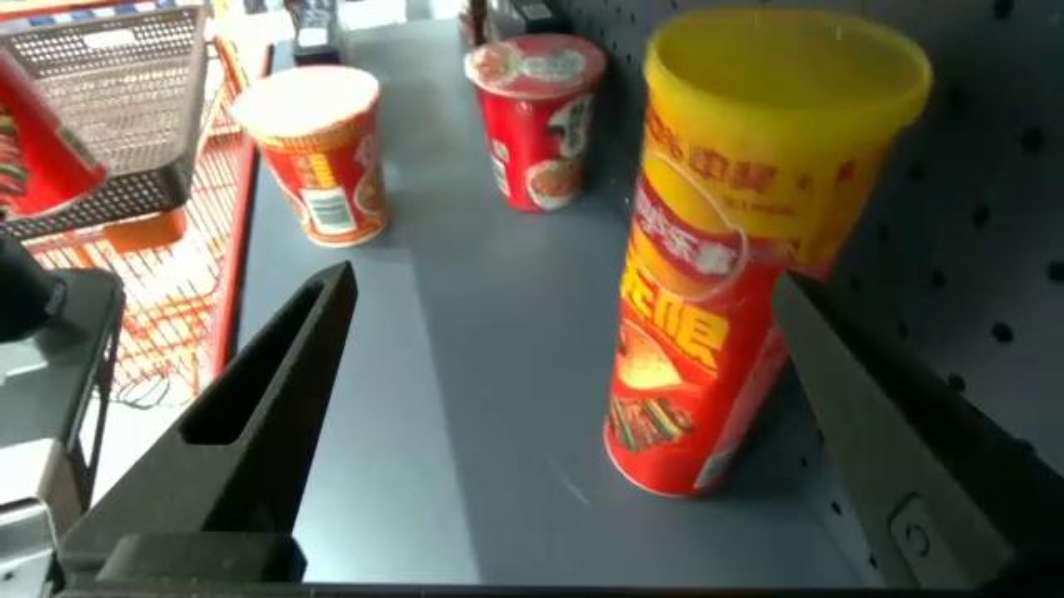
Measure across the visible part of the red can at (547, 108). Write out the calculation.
Real span ~ 12.6 cm
Edge pixels: (527, 36), (573, 197)
Span in pixels = sqrt((573 - 527)**2 + (197 - 36)**2) = 167 px
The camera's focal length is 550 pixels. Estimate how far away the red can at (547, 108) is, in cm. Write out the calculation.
Depth = focal length * real span / span in pixels = 550 * 12.6 / 167 = 41.5 cm
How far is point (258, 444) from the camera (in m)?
0.078
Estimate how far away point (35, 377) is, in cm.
45.9
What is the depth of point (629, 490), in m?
0.289
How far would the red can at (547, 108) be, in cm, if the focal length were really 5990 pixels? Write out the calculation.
Depth = focal length * real span / span in pixels = 5990 * 12.6 / 167 = 451.9 cm
